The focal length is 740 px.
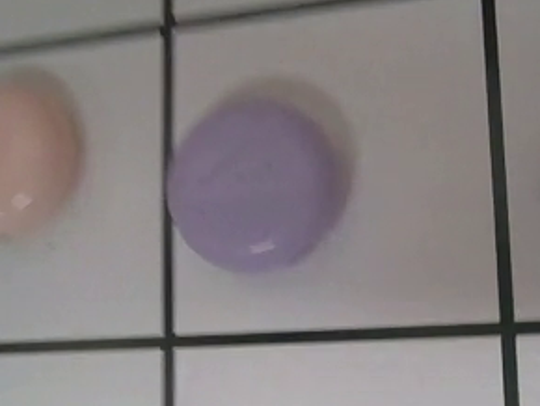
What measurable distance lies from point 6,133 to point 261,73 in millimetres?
80

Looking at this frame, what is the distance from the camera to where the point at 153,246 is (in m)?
0.230

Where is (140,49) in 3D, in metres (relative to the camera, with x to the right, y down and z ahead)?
(-0.041, -0.048, 0.246)

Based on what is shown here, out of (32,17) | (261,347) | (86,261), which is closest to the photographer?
(261,347)

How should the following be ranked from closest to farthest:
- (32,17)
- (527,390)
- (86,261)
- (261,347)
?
(527,390) → (261,347) → (86,261) → (32,17)

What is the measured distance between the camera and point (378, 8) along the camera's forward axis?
8.77 inches

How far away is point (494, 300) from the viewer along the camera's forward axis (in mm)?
194

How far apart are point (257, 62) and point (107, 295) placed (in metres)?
0.085

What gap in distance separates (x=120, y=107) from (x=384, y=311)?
0.354 ft

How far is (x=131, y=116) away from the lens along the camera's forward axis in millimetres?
242

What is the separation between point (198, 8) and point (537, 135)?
11.3 cm

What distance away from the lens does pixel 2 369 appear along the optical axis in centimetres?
23.8

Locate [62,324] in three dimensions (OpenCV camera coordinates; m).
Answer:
(-0.065, 0.039, 0.235)

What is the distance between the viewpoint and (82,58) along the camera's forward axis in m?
0.252

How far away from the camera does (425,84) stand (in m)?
0.213

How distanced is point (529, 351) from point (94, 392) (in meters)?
0.130

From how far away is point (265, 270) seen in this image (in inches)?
8.09

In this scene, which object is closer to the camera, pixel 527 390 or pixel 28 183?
pixel 527 390

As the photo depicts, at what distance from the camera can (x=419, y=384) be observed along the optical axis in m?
0.196

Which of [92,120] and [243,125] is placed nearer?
[243,125]

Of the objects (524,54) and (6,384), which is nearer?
(524,54)

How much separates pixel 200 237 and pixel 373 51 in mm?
75

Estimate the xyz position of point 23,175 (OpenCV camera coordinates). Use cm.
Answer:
(-7.4, -0.8, 23.2)
